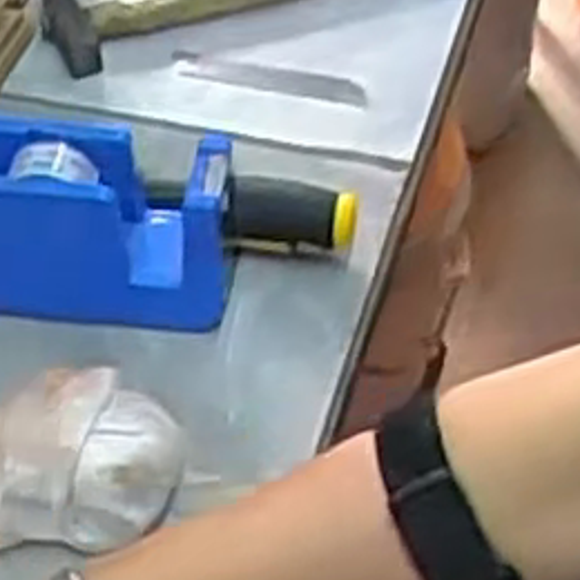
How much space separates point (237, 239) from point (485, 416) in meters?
0.246

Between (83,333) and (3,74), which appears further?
(3,74)

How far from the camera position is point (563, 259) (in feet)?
5.288

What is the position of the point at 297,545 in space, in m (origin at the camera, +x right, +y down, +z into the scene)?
(0.002, 0.077, 0.446)

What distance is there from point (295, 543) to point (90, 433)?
0.138 m

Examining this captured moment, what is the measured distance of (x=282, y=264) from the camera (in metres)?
0.673

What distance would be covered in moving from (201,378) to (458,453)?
21.8cm

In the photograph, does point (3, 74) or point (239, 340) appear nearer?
point (239, 340)

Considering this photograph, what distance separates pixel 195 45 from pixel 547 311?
934mm

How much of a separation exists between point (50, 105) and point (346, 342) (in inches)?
8.23

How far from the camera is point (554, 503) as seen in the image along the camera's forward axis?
1.439ft

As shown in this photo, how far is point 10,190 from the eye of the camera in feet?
2.001

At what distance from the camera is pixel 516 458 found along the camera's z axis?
43.8 centimetres

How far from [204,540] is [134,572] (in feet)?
0.077

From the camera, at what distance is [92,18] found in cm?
76.8

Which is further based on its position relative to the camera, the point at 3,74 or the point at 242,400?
the point at 3,74

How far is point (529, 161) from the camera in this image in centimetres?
156.6

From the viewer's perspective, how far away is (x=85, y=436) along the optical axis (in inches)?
21.97

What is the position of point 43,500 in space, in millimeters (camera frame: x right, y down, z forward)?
(-93, 79, 556)

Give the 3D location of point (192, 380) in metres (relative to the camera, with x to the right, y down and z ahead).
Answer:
(-0.042, 0.039, 0.640)

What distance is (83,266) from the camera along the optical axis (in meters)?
0.638
